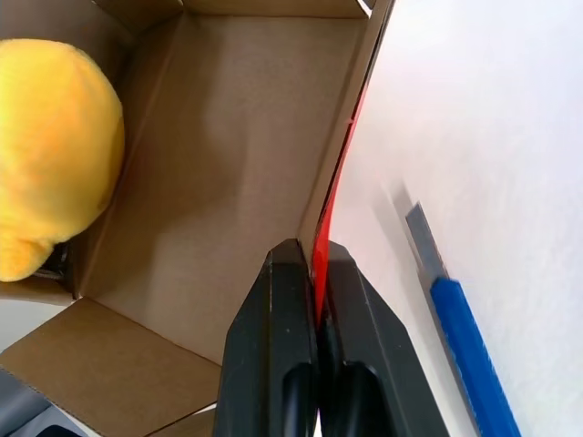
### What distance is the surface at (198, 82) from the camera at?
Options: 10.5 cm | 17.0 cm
17.0 cm

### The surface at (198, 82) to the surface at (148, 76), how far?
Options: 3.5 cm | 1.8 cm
3.5 cm

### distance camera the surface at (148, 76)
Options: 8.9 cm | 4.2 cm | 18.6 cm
18.6 cm

